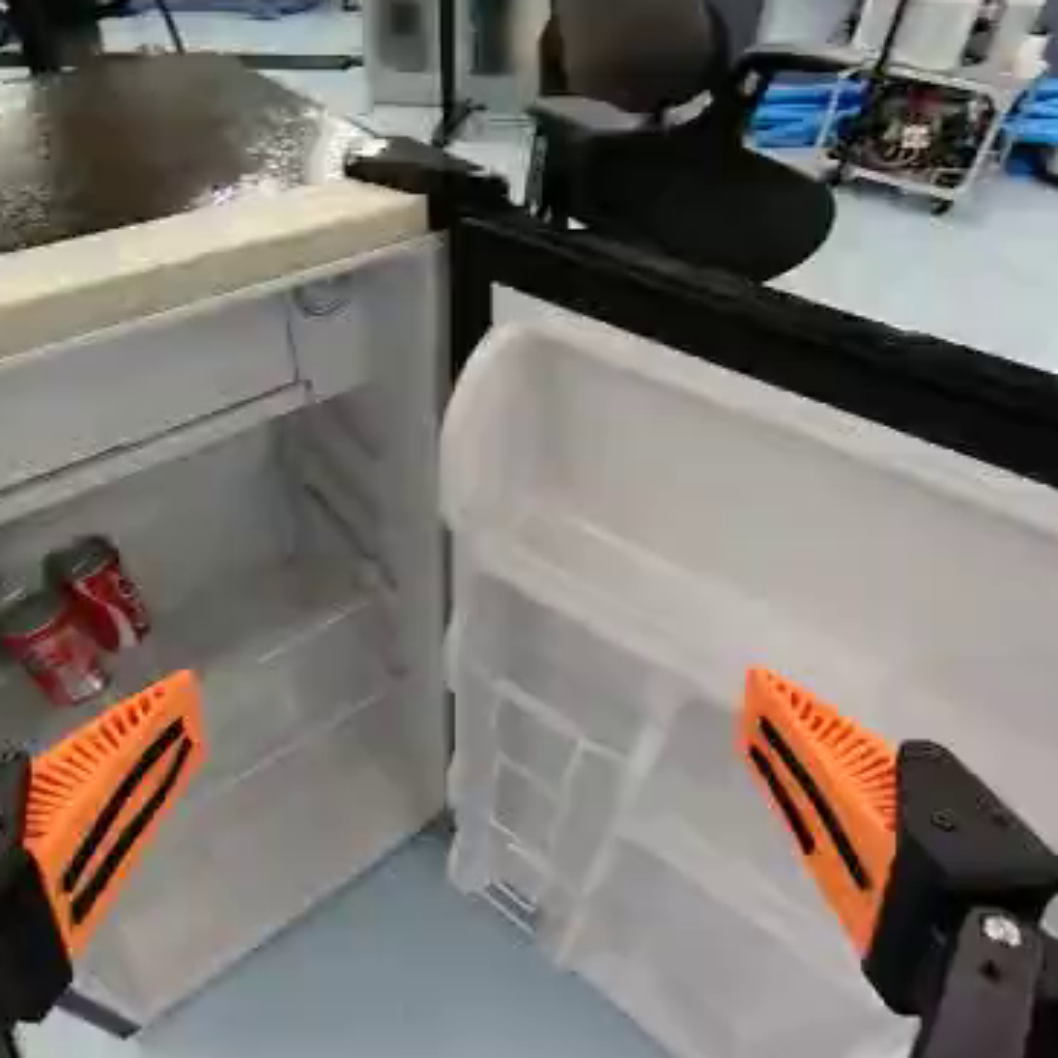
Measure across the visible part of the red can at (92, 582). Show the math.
Actual span ≈ 10.2 cm
Edges: (73, 546), (126, 645)
Apparent span = √((126 − 73)² + (645 − 546)²) = 112 px
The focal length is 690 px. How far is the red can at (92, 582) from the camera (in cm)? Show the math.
Depth = focal length × actual span ÷ apparent span = 690 × 10.2 ÷ 112 = 62.8 cm
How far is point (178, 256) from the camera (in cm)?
31.0
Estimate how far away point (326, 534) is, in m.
0.796
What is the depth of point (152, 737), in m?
0.156
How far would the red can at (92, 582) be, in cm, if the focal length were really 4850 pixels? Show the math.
Depth = focal length × actual span ÷ apparent span = 4850 × 10.2 ÷ 112 = 441.7 cm
